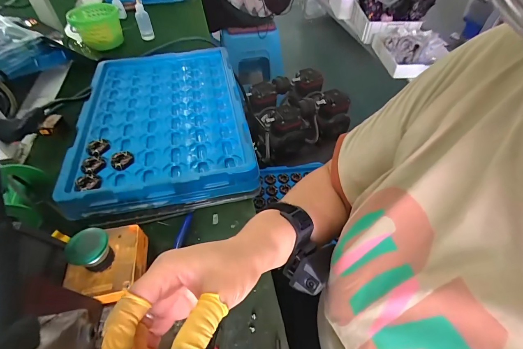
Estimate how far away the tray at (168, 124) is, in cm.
49.8
